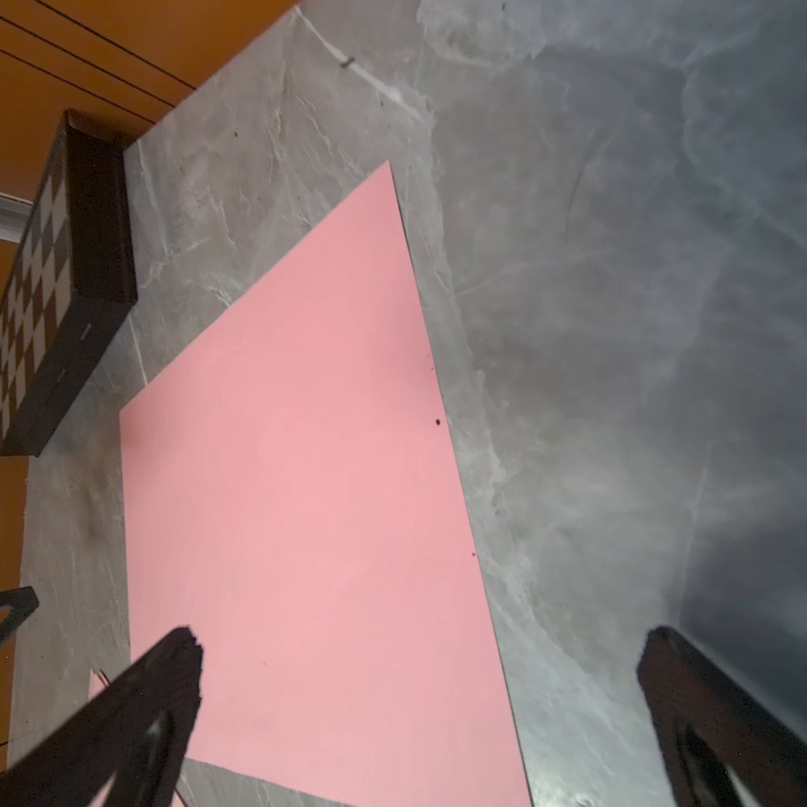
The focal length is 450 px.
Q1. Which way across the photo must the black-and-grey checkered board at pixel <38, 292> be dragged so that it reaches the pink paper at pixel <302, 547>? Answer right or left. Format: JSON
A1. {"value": "right"}

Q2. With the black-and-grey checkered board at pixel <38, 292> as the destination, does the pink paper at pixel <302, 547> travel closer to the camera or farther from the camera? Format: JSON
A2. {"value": "farther"}

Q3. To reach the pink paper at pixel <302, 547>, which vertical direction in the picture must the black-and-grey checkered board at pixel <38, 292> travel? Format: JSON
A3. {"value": "down"}

